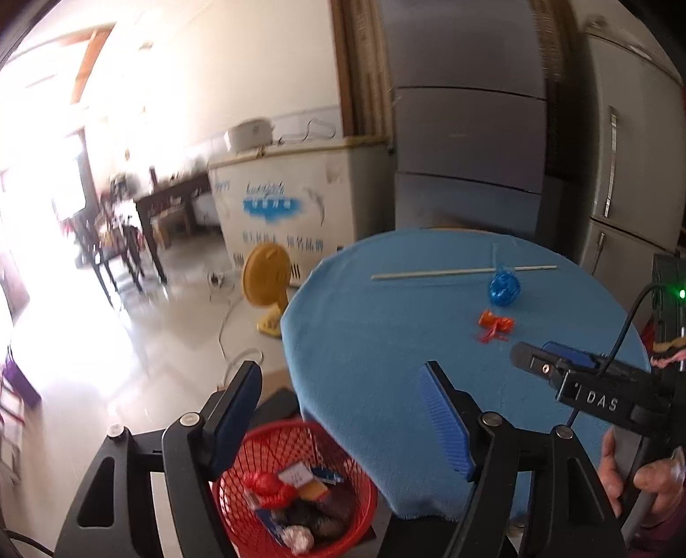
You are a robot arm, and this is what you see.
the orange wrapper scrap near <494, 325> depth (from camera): 0.45 m
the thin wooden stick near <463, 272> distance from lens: 0.65 m
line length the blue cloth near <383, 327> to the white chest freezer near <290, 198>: 1.09 m
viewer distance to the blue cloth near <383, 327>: 0.50 m
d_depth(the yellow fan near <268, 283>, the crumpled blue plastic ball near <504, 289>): 0.84 m
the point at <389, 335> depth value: 0.47 m
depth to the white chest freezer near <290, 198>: 1.39 m
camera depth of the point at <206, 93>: 2.03 m
